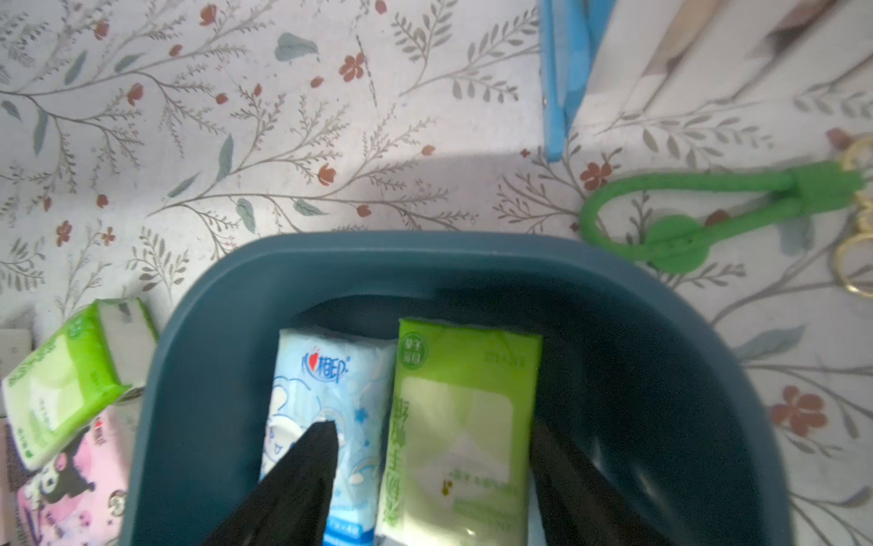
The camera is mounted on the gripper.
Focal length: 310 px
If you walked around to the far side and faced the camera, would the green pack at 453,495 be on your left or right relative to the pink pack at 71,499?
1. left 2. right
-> 1
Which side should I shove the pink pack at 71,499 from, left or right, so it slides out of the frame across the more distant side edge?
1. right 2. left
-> 2
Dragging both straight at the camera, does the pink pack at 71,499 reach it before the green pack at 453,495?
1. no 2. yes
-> 1
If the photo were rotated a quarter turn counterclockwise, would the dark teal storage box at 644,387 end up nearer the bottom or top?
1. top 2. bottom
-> 1
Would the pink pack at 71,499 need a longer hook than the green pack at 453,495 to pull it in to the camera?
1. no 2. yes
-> 2
